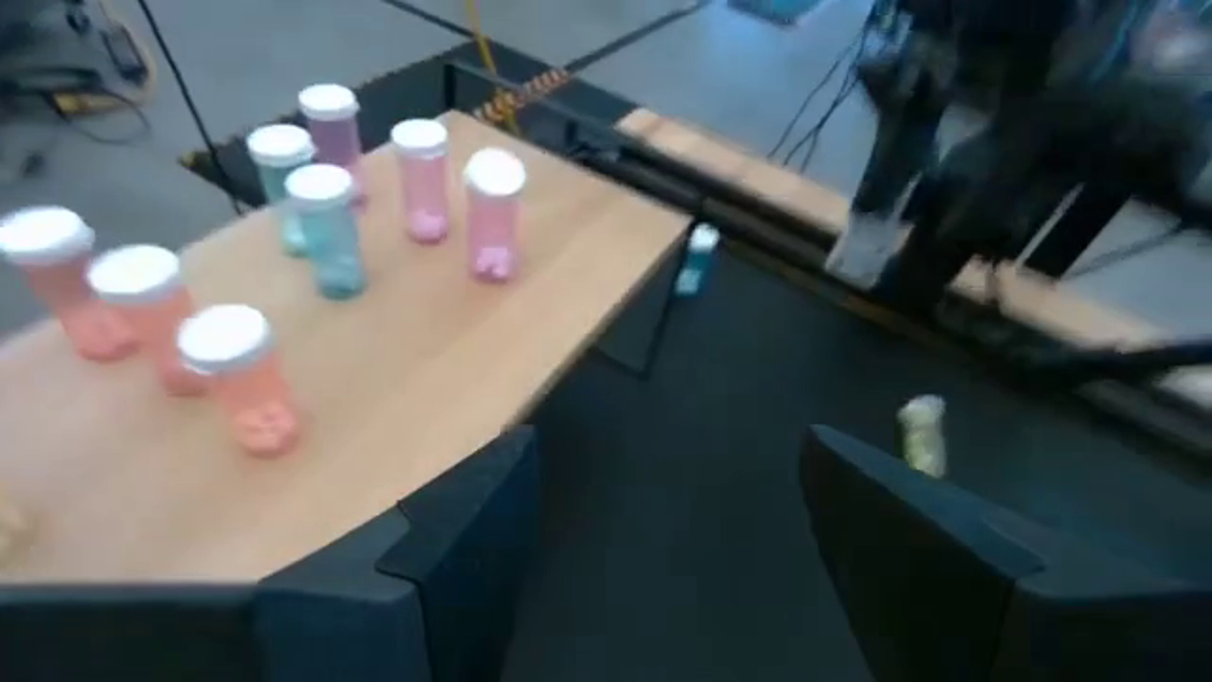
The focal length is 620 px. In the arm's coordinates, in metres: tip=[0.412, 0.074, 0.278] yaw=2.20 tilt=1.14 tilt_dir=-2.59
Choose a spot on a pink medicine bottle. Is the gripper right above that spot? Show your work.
Pink medicine bottle: pixel (495, 173)
Where the gripper would land: below the image
Error right in the image ~ -0.055 m
Error up in the image ~ 0.192 m
Image right, in the arm's axes = (cos(yaw), sin(yaw)) = (cos(2.20), sin(2.20)) = (-0.589, 0.808)
Image up, in the arm's axes = (-sin(yaw), cos(yaw)) = (-0.808, -0.589)
Move = error right * image right + error up * image up = -0.055 * (-0.589, 0.808) + 0.192 * (-0.808, -0.589) = (-0.123, -0.158) m
New position = tip + move = (0.412, 0.074) + (-0.123, -0.158) = (0.289, -0.084) m
Length of the move = sqrt((-0.123)**2 + (-0.158)**2) = 0.200 m
Lined up (within 0.02 m)? 0.200 >= 0.02, so no
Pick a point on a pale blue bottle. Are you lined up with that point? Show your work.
Pale blue bottle: pixel (322, 190)
Where the gripper would land: below the image
Error right in the image ~ -0.124 m
Error up in the image ~ 0.167 m
Image right, in the arm's axes = (cos(yaw), sin(yaw)) = (cos(2.20), sin(2.20)) = (-0.589, 0.808)
Image up, in the arm's axes = (-sin(yaw), cos(yaw)) = (-0.808, -0.589)
Move = error right * image right + error up * image up = -0.124 * (-0.589, 0.808) + 0.167 * (-0.808, -0.589) = (-0.062, -0.199) m
New position = tip + move = (0.412, 0.074) + (-0.062, -0.199) = (0.350, -0.125) m
Length of the move = sqrt((-0.062)**2 + (-0.199)**2) = 0.208 m
Lined up (within 0.02 m)? 0.208 >= 0.02, so no
